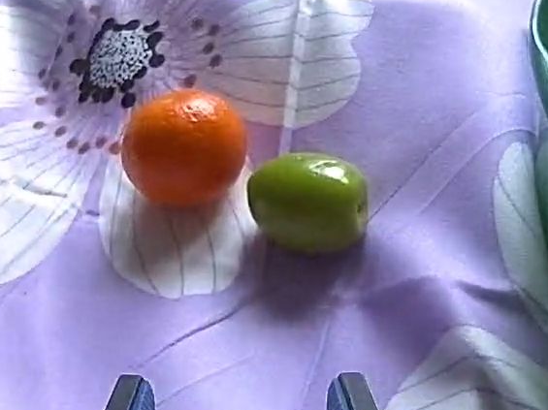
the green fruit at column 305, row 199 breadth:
39 mm
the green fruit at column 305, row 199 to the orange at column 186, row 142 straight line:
48 mm
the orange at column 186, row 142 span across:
45 mm
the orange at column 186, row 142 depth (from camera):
204 mm
